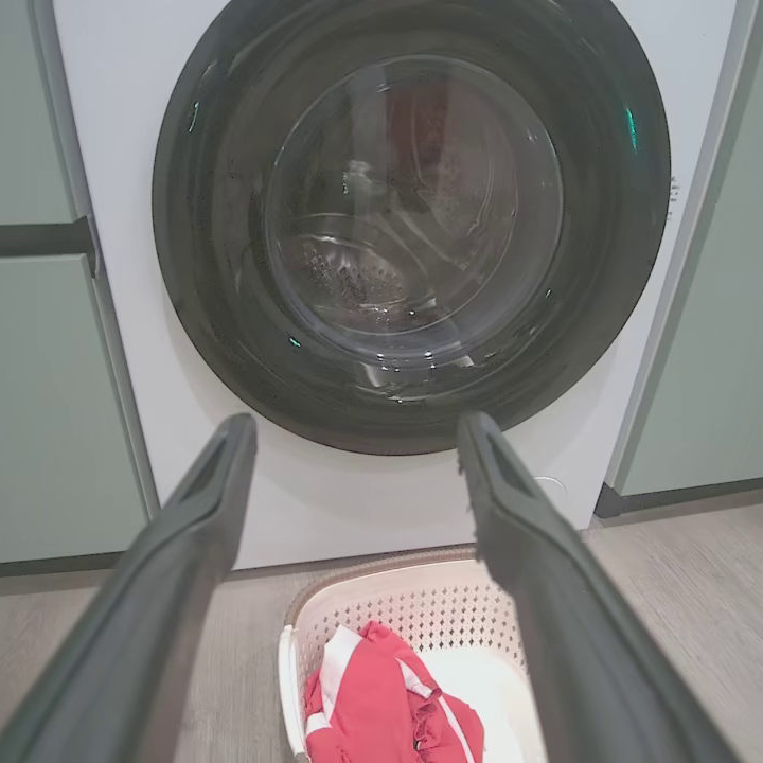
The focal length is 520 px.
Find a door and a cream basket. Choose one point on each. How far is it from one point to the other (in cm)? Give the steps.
Door: pixel (411, 229), depth ≈ 54.8 cm
Cream basket: pixel (376, 626), depth ≈ 58.7 cm
Difference across the image ≈ 44.0 cm
Depth difference = 58.7 − 54.8 = 3.9 cm
Distance = √(difference across the image² + depth difference²) = √(44.0² + 3.9²) = 44.2 cm
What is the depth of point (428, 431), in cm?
59.3
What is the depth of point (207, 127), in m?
0.426
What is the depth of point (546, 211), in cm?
54.3
